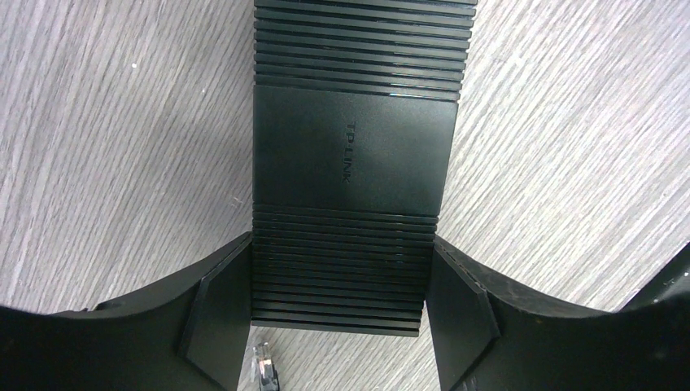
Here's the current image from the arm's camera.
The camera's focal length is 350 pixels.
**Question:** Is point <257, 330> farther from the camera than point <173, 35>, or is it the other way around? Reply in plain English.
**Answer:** Point <257, 330> is deeper.

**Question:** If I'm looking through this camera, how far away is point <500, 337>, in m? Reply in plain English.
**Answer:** Around 0.073 meters.

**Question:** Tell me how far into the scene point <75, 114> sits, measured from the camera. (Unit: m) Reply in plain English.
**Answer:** The camera is 0.133 meters from point <75, 114>.

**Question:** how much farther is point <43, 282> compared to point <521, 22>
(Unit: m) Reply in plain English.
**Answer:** It's 0.023 meters farther away.

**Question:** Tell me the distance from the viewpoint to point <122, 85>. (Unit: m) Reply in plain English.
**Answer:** The camera is 0.131 meters from point <122, 85>.

